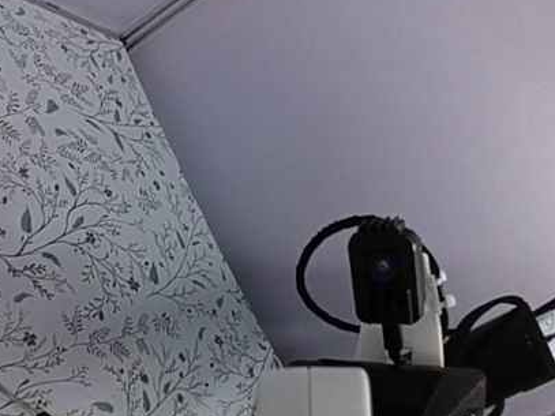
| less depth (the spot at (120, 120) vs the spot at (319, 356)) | The spot at (120, 120) |
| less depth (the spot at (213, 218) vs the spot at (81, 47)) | The spot at (81, 47) |
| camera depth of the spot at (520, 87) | 69 cm |
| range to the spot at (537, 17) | 67 cm |
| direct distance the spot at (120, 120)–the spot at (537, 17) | 72 cm |
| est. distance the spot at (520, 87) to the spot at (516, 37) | 9 cm |
